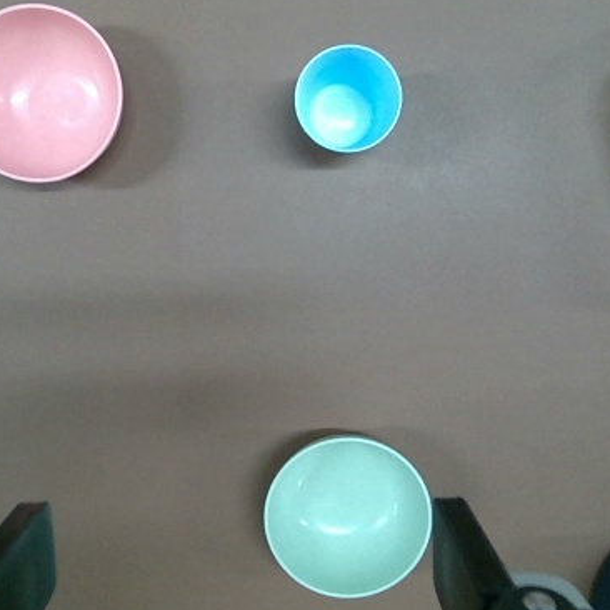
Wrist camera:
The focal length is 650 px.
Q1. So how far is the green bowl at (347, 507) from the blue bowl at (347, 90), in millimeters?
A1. 358 mm.

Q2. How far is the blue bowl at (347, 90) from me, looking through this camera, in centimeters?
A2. 53.4 cm.

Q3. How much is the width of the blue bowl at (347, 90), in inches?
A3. 3.3 in.

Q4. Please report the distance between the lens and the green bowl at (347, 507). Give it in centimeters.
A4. 56.5 cm.

